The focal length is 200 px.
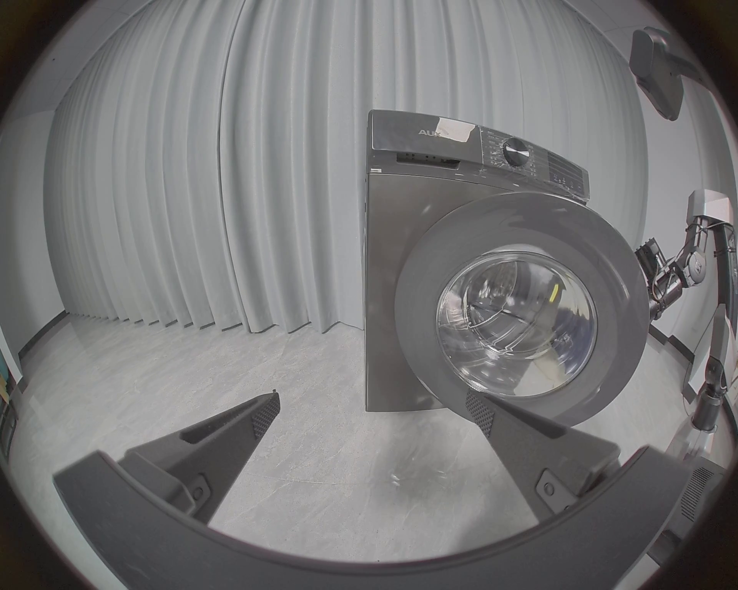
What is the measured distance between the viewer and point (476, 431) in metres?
0.557

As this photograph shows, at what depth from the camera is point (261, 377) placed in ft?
2.520

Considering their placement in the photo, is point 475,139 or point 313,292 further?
point 313,292

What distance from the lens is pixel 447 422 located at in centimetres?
60.2

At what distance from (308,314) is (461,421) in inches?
35.40

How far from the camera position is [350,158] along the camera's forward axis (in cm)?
72.3

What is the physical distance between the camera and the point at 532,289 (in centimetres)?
44.9

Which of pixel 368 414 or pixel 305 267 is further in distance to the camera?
pixel 305 267

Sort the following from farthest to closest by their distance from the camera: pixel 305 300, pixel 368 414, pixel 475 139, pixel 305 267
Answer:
1. pixel 305 300
2. pixel 305 267
3. pixel 368 414
4. pixel 475 139

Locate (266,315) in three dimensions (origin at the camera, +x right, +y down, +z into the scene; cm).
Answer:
(-57.3, 11.8, 104.5)

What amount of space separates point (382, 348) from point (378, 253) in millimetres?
243

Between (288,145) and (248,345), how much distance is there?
99.5 cm

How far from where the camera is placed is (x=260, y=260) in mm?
928

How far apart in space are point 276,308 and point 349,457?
79.8 cm

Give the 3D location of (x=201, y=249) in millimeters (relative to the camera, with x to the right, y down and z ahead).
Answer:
(-847, -229, 818)

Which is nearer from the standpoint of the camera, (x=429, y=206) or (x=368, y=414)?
(x=429, y=206)

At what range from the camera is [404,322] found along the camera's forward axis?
43.5 centimetres

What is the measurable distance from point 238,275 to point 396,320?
841mm

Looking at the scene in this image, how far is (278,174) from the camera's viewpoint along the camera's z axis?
2.457ft

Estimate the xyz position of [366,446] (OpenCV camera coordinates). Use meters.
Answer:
(-0.008, 0.480, 0.535)

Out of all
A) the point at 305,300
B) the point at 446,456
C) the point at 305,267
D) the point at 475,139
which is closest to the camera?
the point at 475,139

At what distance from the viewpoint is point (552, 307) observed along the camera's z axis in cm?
45.6

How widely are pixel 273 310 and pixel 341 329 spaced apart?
0.397m
